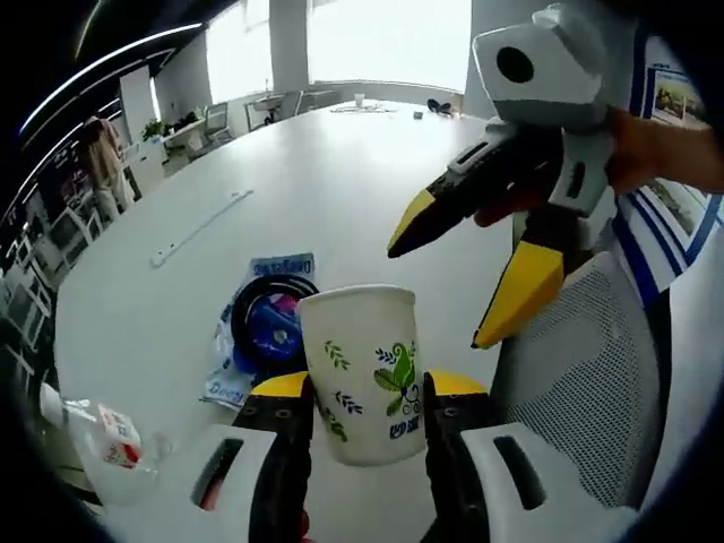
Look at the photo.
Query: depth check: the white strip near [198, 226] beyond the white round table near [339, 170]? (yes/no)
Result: no
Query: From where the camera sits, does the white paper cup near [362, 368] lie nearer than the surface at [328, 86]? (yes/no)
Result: yes
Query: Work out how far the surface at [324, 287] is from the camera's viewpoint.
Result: 30.4cm
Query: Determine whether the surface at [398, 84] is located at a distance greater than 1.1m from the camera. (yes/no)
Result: yes
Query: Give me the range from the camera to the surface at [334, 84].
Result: 199.9cm
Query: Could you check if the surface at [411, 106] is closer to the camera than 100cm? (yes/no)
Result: no
